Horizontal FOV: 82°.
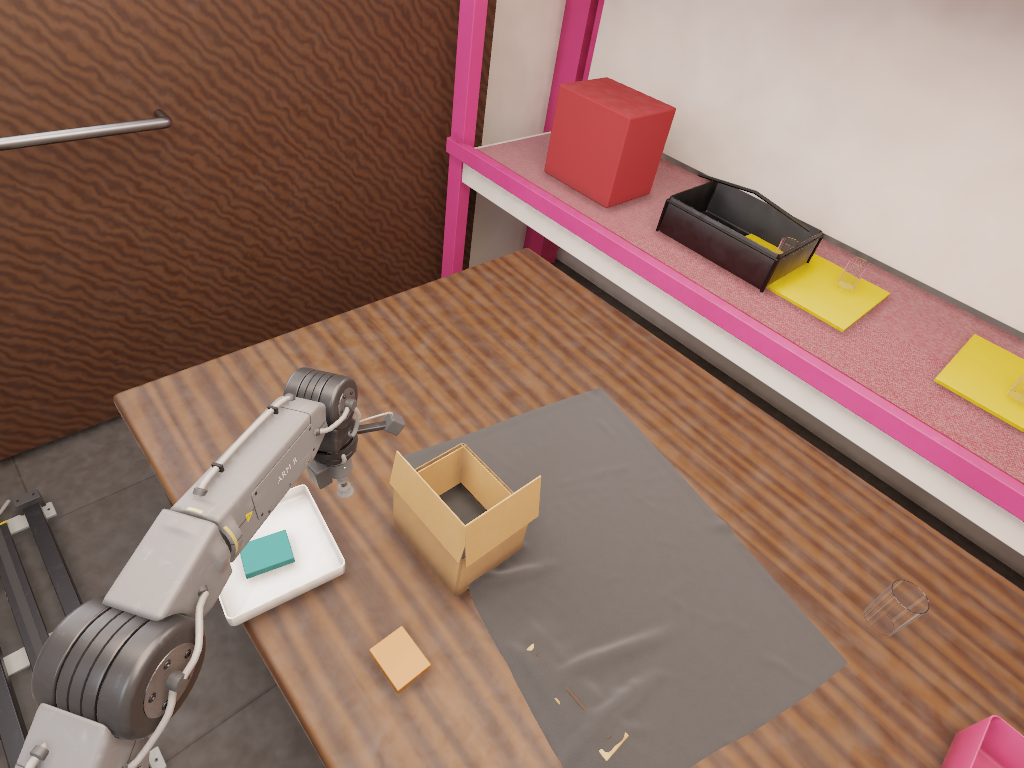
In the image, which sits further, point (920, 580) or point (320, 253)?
point (320, 253)

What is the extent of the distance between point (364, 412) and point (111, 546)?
108.5 cm

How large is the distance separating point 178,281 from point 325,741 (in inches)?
66.91

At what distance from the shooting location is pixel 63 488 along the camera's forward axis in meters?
2.000

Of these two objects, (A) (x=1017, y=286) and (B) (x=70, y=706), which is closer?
(B) (x=70, y=706)

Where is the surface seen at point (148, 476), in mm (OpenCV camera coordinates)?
(-1277, 325, 2079)

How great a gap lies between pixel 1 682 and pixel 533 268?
1.905 meters

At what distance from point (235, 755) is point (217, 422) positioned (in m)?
0.878

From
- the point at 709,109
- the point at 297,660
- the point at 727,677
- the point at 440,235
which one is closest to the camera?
the point at 297,660

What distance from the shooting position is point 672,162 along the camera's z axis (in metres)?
2.720

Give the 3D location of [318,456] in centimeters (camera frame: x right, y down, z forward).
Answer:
(-26.1, 9.8, 79.7)

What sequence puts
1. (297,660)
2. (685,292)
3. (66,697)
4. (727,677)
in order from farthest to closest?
(685,292) → (727,677) → (297,660) → (66,697)

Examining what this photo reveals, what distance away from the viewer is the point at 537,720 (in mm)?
1019

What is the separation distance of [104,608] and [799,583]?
50.26 inches

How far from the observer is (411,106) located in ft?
7.524

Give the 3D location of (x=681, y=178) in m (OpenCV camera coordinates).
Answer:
(0.697, -0.844, 2.431)

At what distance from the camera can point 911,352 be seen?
1.732 m

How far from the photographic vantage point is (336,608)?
3.647ft

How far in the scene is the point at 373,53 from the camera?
206.6cm

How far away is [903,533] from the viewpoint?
143.5 centimetres

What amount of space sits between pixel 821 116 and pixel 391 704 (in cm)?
219.5

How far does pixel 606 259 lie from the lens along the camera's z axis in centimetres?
201.3

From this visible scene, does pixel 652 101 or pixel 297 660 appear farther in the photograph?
pixel 652 101
